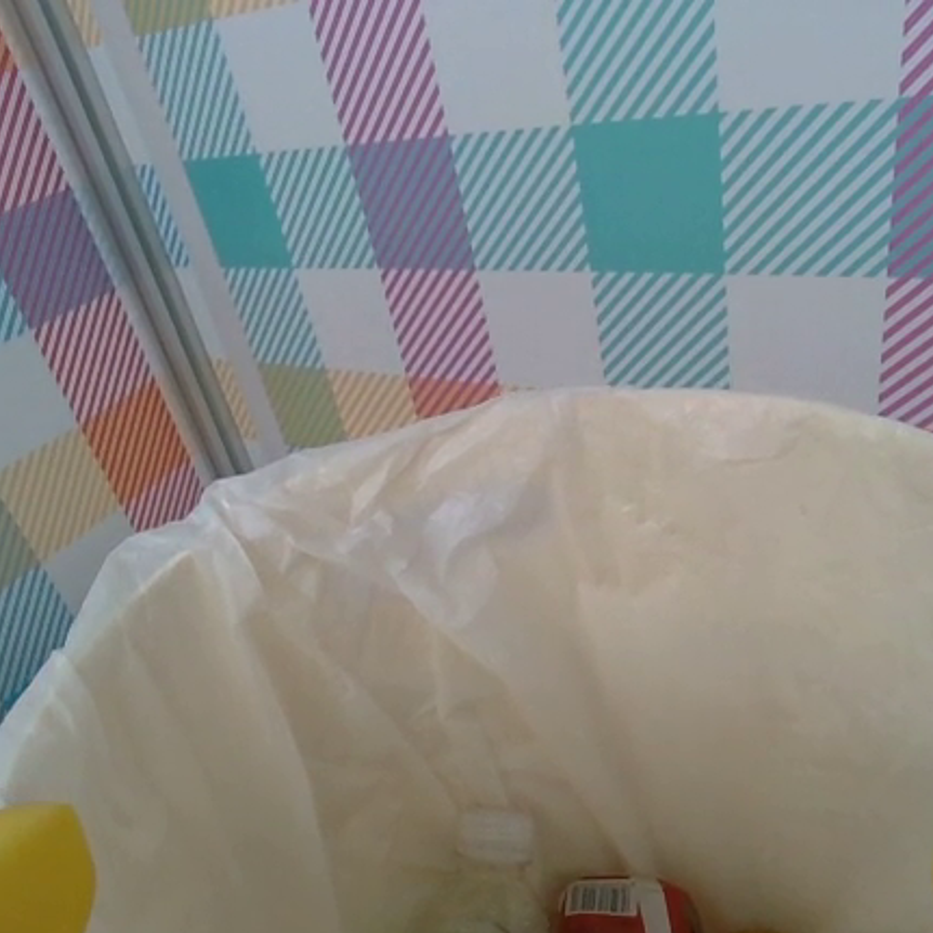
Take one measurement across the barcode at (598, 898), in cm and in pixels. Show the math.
True size ~ 3.1 cm
Edges: (566, 898), (633, 898)
Apparent size = 633 - 566 = 67 px
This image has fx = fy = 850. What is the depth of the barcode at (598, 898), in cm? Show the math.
Distance from the camera = focal length * true size / apparent size = 850 * 3.1 / 67 = 39.3 cm
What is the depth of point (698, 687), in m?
0.342
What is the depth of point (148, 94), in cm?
64.8
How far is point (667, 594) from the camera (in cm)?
32.5
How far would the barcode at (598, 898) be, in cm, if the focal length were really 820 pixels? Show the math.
Distance from the camera = focal length * true size / apparent size = 820 * 3.1 / 67 = 37.9 cm
